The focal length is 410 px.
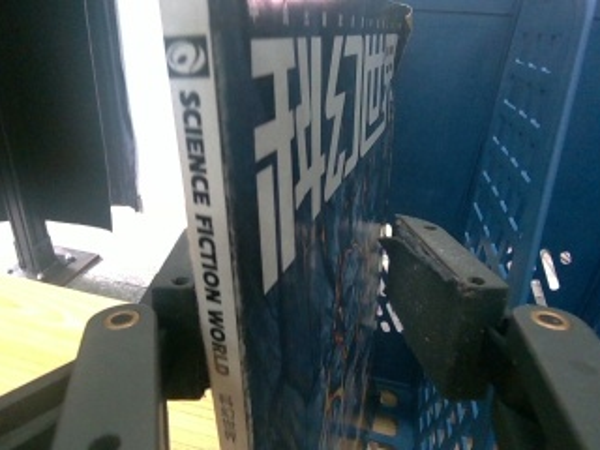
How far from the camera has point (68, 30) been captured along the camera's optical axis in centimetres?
110.9

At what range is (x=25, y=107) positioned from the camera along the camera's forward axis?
1.197 m

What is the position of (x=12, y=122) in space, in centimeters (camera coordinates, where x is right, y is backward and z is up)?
(-89.5, -120.6, 31.8)

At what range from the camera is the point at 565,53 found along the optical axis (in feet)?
0.446

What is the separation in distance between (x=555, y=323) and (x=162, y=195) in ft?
6.352

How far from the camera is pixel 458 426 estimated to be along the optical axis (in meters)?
0.196

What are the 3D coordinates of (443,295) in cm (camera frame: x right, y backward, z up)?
(2.8, -8.1, -1.4)

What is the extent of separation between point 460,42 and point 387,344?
0.664 ft

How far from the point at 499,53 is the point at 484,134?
1.56 inches

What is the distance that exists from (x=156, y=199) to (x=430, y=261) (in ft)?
6.345

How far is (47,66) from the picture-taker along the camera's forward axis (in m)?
1.149

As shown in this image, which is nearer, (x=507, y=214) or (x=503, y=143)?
(x=507, y=214)

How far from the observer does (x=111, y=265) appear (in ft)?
4.933

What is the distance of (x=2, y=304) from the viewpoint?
0.369m

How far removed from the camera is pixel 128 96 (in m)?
1.666

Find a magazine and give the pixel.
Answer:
(291, 188)

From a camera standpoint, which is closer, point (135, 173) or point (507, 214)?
point (507, 214)

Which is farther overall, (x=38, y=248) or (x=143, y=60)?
(x=143, y=60)
